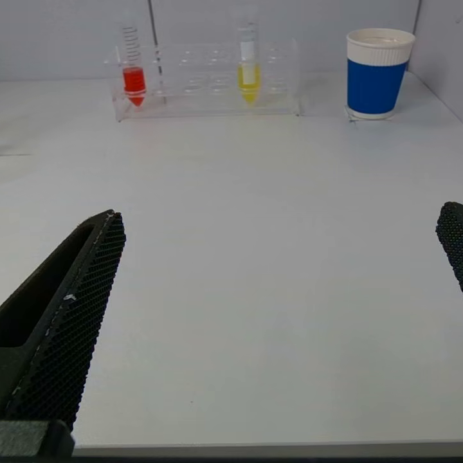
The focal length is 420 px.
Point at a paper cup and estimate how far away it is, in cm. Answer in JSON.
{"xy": [378, 45], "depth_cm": 45.6}
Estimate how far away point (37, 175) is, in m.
0.437
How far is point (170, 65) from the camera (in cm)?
67.0
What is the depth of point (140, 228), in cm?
36.0
